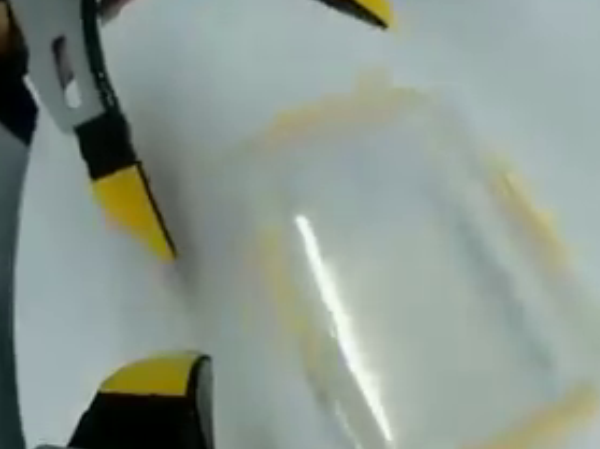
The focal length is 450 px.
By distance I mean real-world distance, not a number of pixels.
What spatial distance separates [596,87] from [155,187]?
0.352 metres

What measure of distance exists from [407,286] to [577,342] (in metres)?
0.099

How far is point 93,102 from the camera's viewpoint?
0.535ft

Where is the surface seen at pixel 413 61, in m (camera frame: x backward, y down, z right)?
(-0.337, -0.130, 0.088)

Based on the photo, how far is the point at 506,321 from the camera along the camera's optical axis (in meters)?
0.223

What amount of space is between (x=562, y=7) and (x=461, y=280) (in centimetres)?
33.6

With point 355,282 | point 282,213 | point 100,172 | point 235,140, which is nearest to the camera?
point 100,172

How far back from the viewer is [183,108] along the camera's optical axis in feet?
1.089

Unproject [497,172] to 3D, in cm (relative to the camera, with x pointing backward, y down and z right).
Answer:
(-27.3, -3.2, 12.7)

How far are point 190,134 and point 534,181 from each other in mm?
239

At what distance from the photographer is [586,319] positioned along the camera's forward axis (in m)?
0.215

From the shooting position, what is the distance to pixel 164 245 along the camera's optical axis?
193 mm

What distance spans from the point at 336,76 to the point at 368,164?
9.0cm

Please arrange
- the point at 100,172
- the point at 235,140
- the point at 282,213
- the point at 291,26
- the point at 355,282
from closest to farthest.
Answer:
the point at 100,172
the point at 355,282
the point at 282,213
the point at 235,140
the point at 291,26

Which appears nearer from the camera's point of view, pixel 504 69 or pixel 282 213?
pixel 282 213

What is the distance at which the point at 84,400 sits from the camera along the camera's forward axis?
0.738 ft

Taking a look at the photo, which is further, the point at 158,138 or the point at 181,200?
the point at 158,138

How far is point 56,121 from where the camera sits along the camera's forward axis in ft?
0.527

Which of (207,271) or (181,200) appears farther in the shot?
(181,200)

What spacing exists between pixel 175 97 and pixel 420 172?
196 millimetres

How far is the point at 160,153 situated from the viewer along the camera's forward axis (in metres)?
0.310

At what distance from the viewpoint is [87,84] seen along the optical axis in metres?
0.160

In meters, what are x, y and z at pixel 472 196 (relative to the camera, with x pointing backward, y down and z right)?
(-0.266, -0.016, 0.105)
